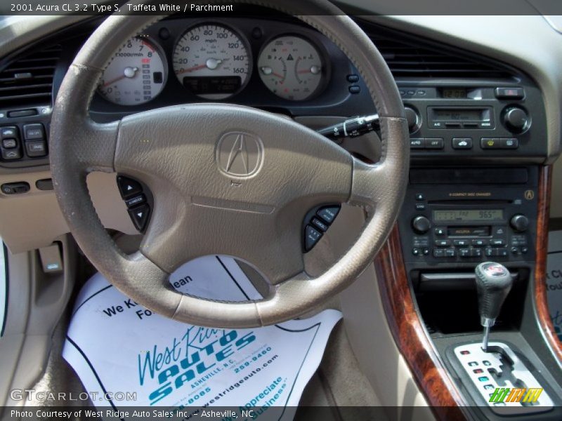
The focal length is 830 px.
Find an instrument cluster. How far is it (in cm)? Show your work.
Location: (216, 65)
Edges: (104, 71), (327, 61)
Apparent size = sqrt((327 - 104)^2 + (71 - 61)^2) = 223 px
Actual size: about 31.3 cm
Depth = focal length * actual size / apparent size = 830 * 31.3 / 223 = 116.5 cm
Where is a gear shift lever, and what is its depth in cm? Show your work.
Location: (491, 294)
Edges: (485, 351), (494, 263)
Apparent size = sqrt((494 - 485)^2 + (351 - 263)^2) = 88 px
Actual size: about 11.9 cm
Depth = focal length * actual size / apparent size = 830 * 11.9 / 88 = 112.2 cm
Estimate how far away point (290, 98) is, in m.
1.19
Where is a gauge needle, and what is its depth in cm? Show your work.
Location: (125, 74)
Edges: (103, 86), (138, 68)
Apparent size = sqrt((138 - 103)^2 + (86 - 68)^2) = 39 px
Actual size: about 5.4 cm
Depth = focal length * actual size / apparent size = 830 * 5.4 / 39 = 114.9 cm
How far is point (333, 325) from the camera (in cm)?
144.0
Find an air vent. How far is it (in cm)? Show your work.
Location: (429, 61)
Edges: (374, 44), (509, 76)
Apparent size = sqrt((509 - 374)^2 + (76 - 44)^2) = 139 px
Actual size: about 20.3 cm
Depth = focal length * actual size / apparent size = 830 * 20.3 / 139 = 121.2 cm
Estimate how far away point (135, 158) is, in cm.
94.8
